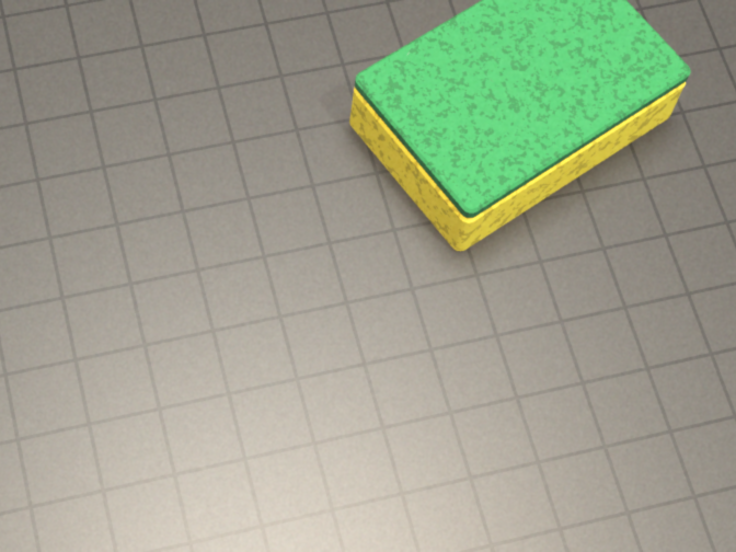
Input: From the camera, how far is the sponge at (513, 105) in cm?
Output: 57.7
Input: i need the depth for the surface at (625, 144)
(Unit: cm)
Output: 60.7
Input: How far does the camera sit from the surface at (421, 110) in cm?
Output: 57.4
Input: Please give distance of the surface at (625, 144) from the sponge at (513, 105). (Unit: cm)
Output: 5.4
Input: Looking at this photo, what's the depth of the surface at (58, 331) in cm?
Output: 56.0
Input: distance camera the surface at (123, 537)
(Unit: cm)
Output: 53.1
